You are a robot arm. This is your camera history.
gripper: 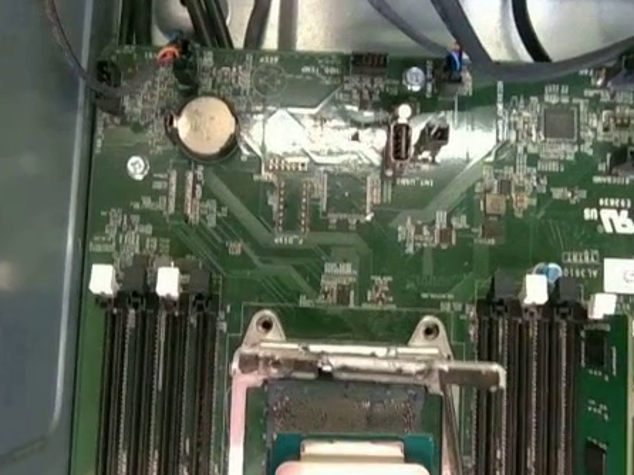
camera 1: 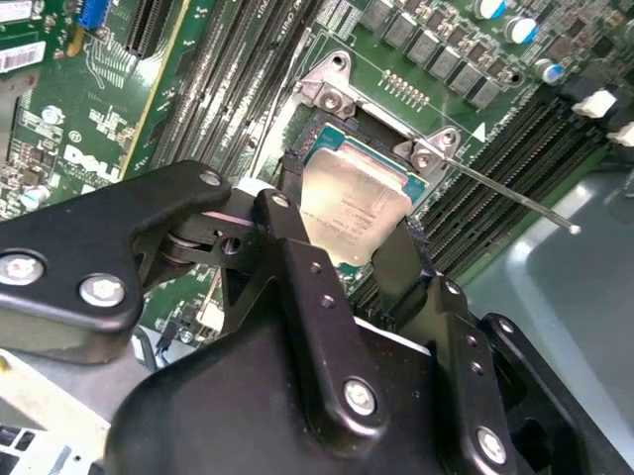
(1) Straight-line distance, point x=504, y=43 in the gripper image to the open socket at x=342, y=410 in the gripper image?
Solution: Straight line: 0.149 metres.
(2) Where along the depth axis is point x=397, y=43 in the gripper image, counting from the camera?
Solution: 0.216 metres, roughly.
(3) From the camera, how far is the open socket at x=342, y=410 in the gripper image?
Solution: I'd say 0.173 metres.
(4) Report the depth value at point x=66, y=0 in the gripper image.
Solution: Somewhere near 0.179 metres.
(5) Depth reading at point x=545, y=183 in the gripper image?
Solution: Maybe 0.197 metres.
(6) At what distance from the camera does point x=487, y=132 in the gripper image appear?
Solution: Somewhere near 0.199 metres.
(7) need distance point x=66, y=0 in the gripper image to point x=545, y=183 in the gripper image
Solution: Roughly 0.167 metres.
